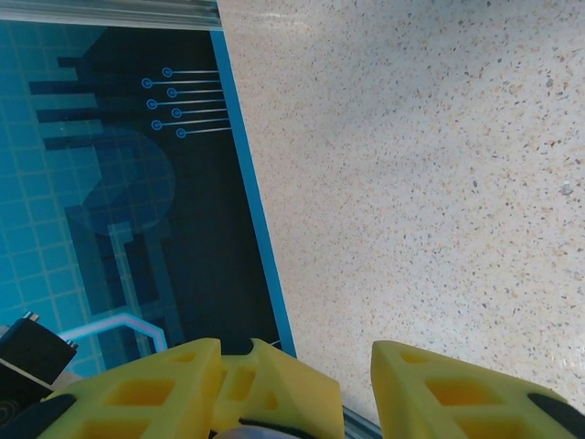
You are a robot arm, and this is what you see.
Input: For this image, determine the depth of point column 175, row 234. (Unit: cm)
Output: 62.7 cm.
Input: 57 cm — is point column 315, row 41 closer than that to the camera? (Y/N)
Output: Y.
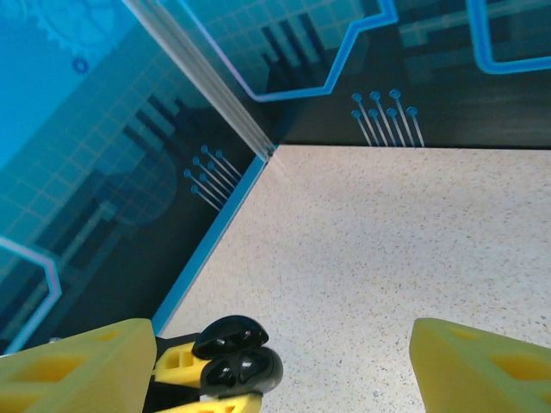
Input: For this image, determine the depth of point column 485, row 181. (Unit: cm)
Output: 52.3 cm.
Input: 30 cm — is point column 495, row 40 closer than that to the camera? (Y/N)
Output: N.
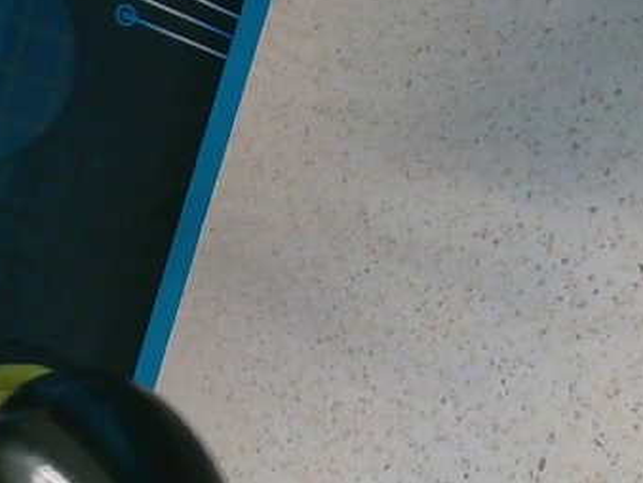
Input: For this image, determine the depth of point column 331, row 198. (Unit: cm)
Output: 47.9 cm.
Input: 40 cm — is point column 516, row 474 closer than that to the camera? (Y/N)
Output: Y.
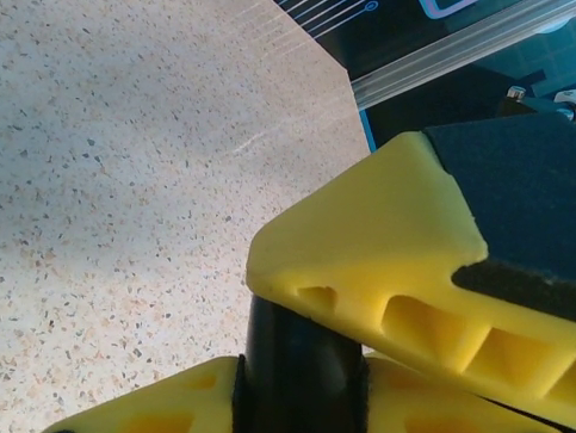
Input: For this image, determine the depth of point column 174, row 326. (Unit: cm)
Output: 24.2 cm.
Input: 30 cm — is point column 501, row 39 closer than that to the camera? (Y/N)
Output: N.
